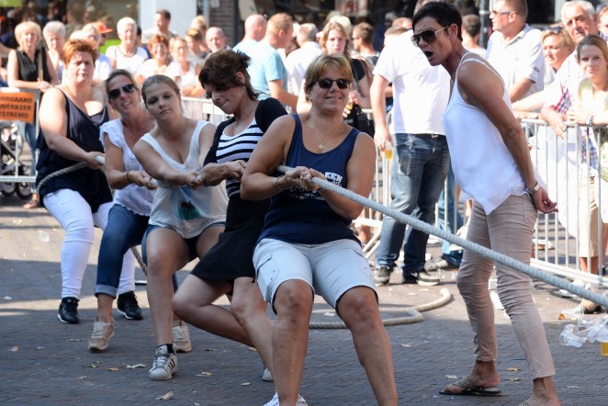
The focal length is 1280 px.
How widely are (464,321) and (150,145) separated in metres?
2.54

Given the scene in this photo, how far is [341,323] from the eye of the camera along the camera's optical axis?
8.22 meters

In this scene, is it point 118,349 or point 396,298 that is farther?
point 396,298

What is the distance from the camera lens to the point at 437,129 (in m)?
9.58

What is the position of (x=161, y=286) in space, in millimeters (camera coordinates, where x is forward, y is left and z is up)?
(6926, 775, -451)

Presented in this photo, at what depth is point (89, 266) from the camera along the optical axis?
34.2 ft

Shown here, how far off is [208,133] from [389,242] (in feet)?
9.36

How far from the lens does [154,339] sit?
7851 mm

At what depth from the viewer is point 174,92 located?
7111 millimetres

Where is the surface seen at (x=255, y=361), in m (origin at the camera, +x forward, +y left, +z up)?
(7.28, 0.27, -0.90)

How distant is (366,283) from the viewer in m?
5.52

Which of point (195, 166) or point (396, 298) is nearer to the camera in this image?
point (195, 166)

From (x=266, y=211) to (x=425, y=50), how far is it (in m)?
1.11

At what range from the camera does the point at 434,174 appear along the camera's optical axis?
973 centimetres

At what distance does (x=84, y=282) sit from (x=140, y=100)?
7.64 feet

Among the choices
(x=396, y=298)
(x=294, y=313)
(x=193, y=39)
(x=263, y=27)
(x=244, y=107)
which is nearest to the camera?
(x=294, y=313)

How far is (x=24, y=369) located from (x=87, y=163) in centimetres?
157

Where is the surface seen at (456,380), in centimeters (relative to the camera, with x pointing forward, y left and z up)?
(682, -80, -94)

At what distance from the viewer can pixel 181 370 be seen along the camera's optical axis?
707 centimetres

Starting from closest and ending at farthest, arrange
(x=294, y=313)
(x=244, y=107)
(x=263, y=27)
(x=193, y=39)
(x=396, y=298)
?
(x=294, y=313)
(x=244, y=107)
(x=396, y=298)
(x=263, y=27)
(x=193, y=39)

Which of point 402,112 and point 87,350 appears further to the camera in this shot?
point 402,112

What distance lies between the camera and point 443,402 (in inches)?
251

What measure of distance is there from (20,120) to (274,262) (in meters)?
8.13
